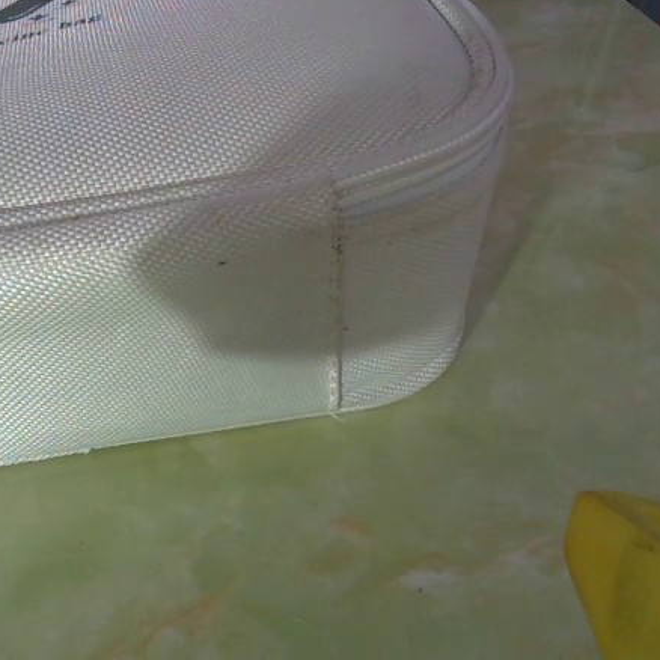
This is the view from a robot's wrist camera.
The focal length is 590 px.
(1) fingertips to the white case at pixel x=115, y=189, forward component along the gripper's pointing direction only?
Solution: 5.1 centimetres
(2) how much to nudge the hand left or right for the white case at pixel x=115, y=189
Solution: Left 3.2 centimetres
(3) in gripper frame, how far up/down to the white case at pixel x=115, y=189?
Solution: Up 4.2 centimetres
